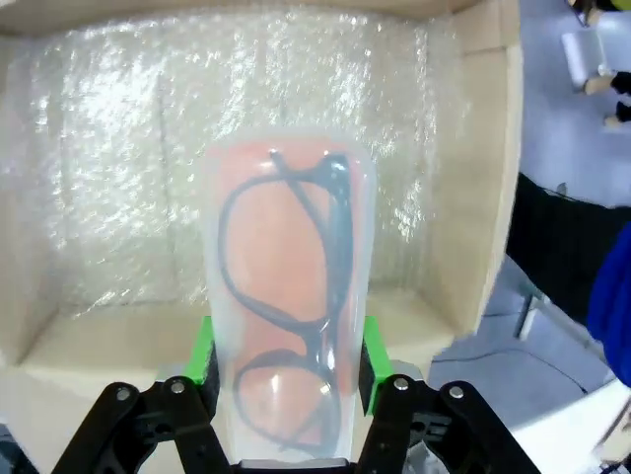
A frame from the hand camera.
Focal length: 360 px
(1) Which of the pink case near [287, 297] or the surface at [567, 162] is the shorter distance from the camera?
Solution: The pink case near [287, 297].
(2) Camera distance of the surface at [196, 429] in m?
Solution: 0.077 m.
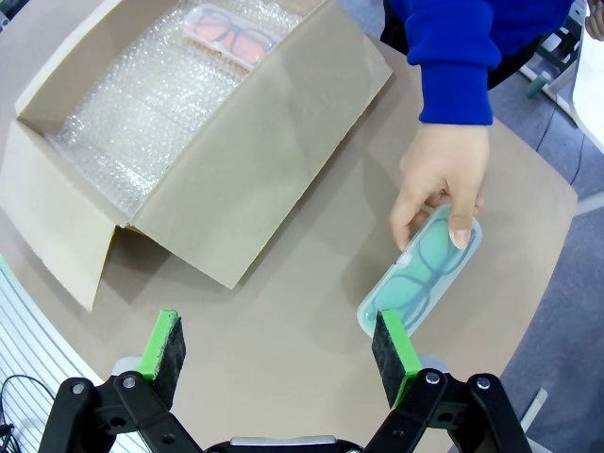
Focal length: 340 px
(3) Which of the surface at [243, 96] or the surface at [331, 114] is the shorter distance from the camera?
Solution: The surface at [243, 96].
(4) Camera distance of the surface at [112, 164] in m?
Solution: 0.387 m.
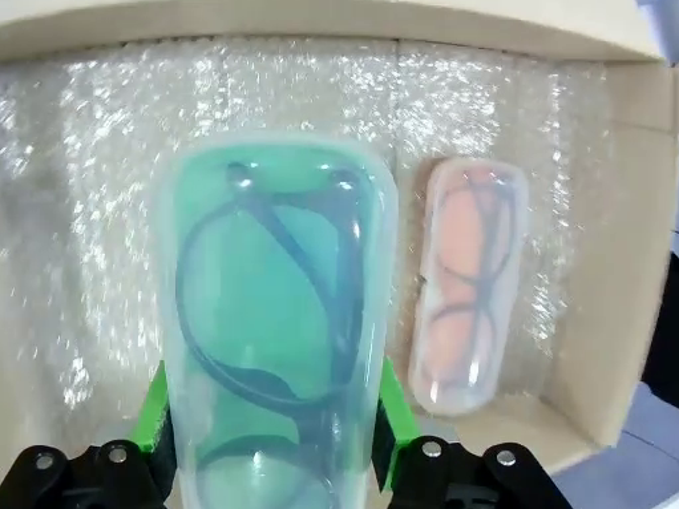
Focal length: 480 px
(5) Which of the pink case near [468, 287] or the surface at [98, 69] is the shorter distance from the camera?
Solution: The surface at [98, 69].
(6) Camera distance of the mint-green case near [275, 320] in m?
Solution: 0.108 m.
